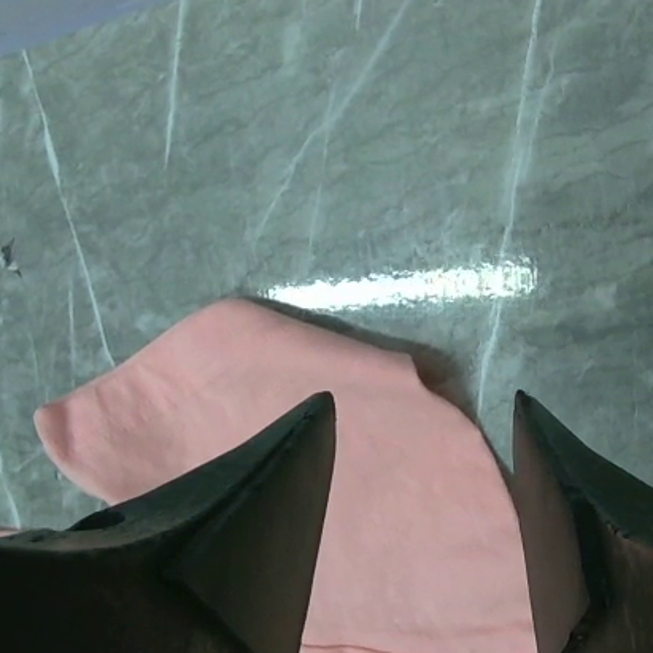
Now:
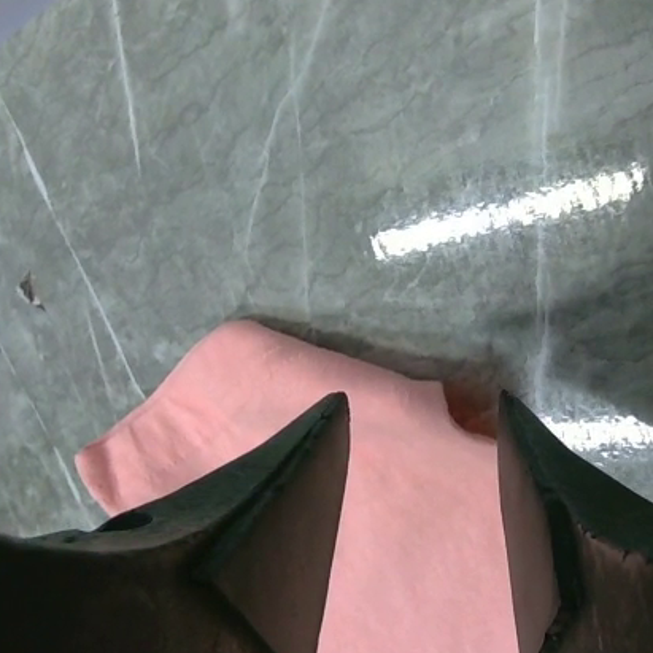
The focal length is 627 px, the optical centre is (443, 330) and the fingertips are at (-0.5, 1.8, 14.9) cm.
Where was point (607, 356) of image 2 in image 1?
[538, 344]
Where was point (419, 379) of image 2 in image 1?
[395, 352]
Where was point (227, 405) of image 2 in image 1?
[207, 372]
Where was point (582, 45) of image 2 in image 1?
[548, 131]
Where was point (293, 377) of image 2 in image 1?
[280, 347]
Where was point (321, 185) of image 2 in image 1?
[335, 197]
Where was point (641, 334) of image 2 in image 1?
[564, 329]
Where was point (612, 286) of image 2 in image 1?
[547, 294]
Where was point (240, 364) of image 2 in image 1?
[229, 335]
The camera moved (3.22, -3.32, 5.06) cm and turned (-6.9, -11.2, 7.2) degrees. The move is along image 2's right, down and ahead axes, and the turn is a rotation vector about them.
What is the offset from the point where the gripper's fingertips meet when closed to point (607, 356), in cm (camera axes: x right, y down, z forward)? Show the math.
Same point in image 1: (538, 344)
Lens distortion: small
With the camera's turn undone = (538, 344) rotated by (6.9, 11.2, -7.2) degrees = (666, 246)
Parallax in y = 246 - 356 = -110 px
Pixels from centre = 246 - 330 = -84 px
Depth = (focal length · move down - pixels from centre · move ahead) / parallax = (627 · (-3.32) - (-84) · 5.06) / (-110) = (-2081.64 - (-425.04)) / (-110) = -1656.6 / (-110) = 15.1 cm
Right of the camera = (x - centre x) · depth / focal length = (607 - 443) · 15.1 / 627 = 3.9 cm
Down from the camera = (y - centre y) · depth / focal length = (356 - 330) · 15.1 / 627 = 0.6 cm
Offset = (right, down, depth) - fingertips = (3.9, 0.6, 15.1) - (-0.5, 1.8, 14.9) = (4.4, -1.2, 0.2) cm
Between the fingers? maybe
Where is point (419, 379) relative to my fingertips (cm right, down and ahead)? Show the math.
Same point in image 1: (395, 352)
Lens distortion: small
With the camera's turn undone = (395, 352) rotated by (6.9, 11.2, -7.2) degrees = (516, 274)
Parallax in y = 274 - 379 = -105 px
Pixels from centre = 274 - 330 = -56 px
Depth = (focal length · move down - pixels from centre · move ahead) / parallax = (627 · (-3.32) - (-56) · 5.06) / (-105) = (-2081.64 - (-283.36)) / (-105) = -1798.28 / (-105) = 17.1 cm
Right of the camera = (x - centre x) · depth / focal length = (419 - 443) · 17.1 / 627 = -0.7 cm
Down from the camera = (y - centre y) · depth / focal length = (379 - 330) · 17.1 / 627 = 1.3 cm
Offset = (right, down, depth) - fingertips = (-0.7, 1.3, 17.1) - (-0.5, 1.8, 14.9) = (-0.2, -0.5, 2.2) cm
Between the fingers? no
